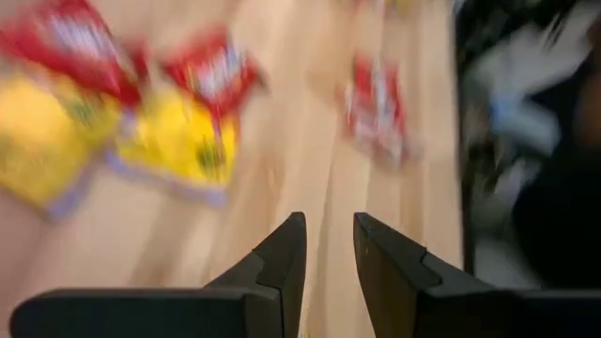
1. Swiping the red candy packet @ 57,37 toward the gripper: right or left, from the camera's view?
Right
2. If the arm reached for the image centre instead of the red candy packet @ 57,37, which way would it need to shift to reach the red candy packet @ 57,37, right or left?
Left
